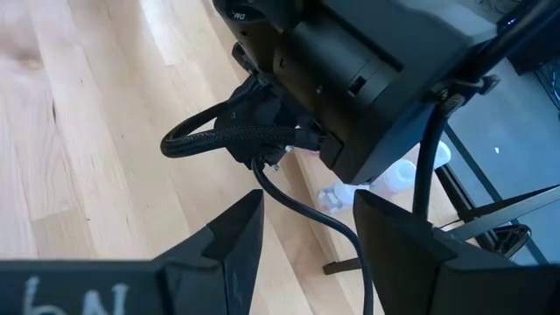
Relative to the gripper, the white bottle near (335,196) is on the right.
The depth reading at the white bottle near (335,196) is thirteen inches.
